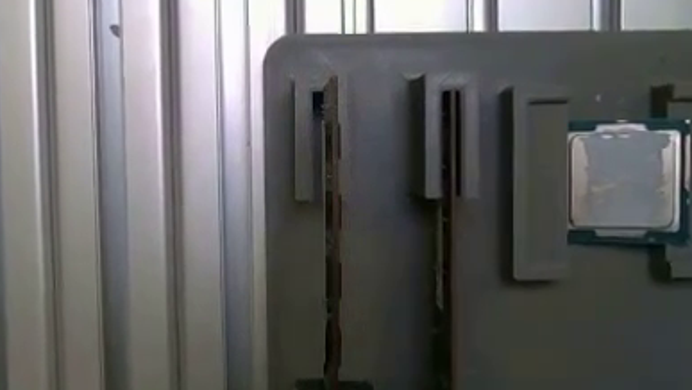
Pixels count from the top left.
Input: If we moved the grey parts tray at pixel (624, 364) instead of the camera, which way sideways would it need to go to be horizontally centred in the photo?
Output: left
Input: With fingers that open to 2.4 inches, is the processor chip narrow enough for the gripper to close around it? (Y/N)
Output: Y
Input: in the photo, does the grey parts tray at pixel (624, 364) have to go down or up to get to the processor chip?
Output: up
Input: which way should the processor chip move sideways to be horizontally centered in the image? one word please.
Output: left
